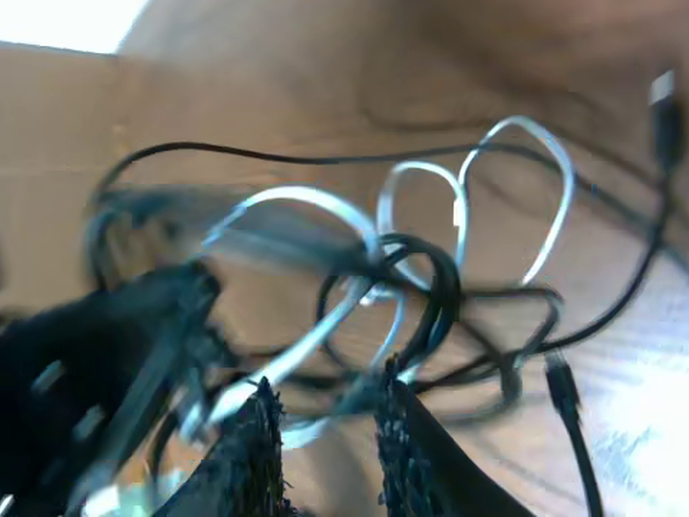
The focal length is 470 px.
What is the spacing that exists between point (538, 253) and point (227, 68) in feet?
1.327

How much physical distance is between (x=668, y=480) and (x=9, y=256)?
88.0 centimetres

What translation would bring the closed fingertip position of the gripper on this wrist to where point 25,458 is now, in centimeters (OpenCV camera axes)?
(-9.6, 3.0, 4.8)

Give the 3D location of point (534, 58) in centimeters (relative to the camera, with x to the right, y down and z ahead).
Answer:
(10.7, -11.3, 27.0)

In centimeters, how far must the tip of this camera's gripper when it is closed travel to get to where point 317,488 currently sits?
46.2

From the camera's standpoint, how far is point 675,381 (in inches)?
9.59

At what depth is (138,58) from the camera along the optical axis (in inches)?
28.47

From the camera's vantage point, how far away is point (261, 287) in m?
0.530

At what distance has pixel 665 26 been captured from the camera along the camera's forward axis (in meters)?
0.225

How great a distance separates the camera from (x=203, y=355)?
17.5 centimetres

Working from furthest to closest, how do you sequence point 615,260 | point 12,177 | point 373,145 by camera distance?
point 12,177 > point 373,145 > point 615,260

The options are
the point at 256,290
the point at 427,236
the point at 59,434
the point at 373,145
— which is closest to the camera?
the point at 59,434

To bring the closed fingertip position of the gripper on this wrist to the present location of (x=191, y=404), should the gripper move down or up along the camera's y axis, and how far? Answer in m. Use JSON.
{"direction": "down", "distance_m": 0.023}

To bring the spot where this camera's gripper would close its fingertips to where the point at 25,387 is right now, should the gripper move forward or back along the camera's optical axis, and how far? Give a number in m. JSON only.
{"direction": "forward", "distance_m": 0.049}

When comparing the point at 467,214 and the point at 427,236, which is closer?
the point at 467,214

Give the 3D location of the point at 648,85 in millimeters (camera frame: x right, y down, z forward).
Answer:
(146, -83, 233)

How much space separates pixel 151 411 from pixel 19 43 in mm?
897

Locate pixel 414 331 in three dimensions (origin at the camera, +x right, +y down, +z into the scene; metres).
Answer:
(0.053, 0.056, 0.368)

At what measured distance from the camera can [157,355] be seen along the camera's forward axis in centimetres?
15.4

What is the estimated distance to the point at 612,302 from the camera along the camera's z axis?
25.9 cm

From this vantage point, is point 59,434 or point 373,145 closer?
point 59,434

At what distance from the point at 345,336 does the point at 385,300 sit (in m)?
0.068

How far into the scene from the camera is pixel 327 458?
48.1cm

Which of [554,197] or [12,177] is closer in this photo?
[554,197]

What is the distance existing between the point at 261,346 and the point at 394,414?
0.488m

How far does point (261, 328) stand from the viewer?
0.543 metres
